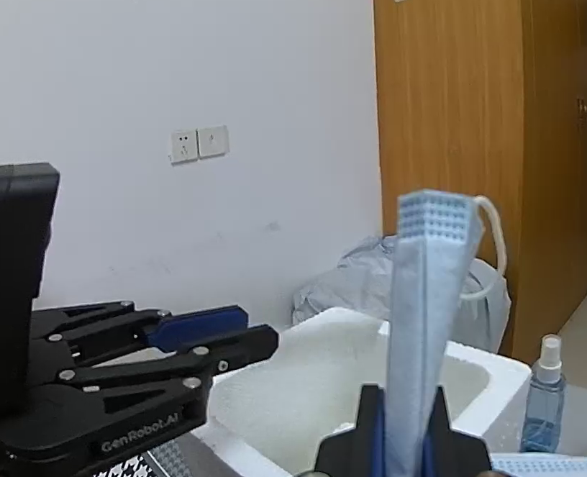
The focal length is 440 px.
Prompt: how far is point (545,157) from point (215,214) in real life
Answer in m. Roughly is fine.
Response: About 1.1 metres

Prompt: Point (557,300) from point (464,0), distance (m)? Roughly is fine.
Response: About 1.4 metres

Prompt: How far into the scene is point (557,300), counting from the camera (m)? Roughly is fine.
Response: About 1.7 metres

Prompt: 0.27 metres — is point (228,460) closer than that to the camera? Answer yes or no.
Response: Yes

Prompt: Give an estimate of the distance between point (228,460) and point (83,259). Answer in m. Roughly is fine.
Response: About 1.0 metres

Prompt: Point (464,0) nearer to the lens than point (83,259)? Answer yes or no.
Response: No

